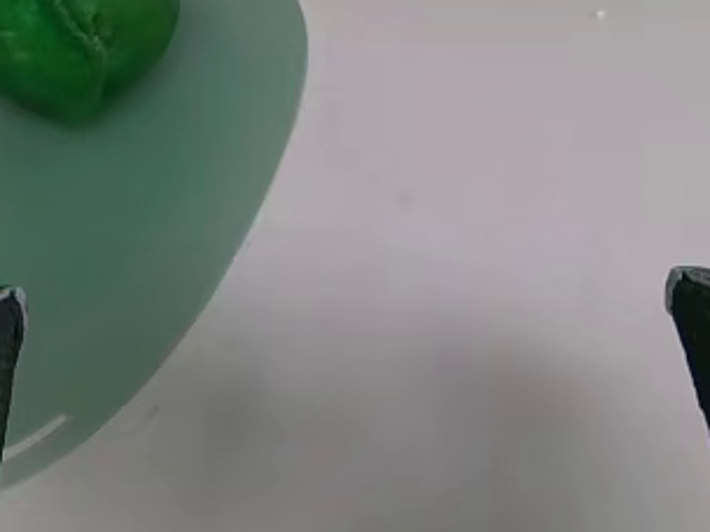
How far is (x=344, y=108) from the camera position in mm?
237

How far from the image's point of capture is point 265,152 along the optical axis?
0.224m

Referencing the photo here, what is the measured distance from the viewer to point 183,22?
0.832 feet

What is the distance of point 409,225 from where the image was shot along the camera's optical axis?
0.695 ft

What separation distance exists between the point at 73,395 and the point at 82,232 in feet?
0.141

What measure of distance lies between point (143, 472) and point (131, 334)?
1.22 inches

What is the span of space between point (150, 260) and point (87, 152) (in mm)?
39

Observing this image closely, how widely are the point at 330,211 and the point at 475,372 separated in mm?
53

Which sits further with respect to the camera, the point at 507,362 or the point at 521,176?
the point at 521,176

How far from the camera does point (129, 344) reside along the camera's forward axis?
0.607ft

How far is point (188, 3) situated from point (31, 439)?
0.463 feet

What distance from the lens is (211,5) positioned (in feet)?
0.851

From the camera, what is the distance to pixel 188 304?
0.192 meters

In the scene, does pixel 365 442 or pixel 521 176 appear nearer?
pixel 365 442

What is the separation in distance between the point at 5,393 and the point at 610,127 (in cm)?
18.4

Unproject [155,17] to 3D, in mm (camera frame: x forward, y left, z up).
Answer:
(220, 48, 60)

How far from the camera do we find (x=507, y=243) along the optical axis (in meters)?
0.209

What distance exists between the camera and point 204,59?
0.244 metres

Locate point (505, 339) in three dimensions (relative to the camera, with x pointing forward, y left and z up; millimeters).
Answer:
(190, -30, -15)

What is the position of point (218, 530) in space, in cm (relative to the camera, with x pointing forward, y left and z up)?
(16.2, 2.4, -4.7)
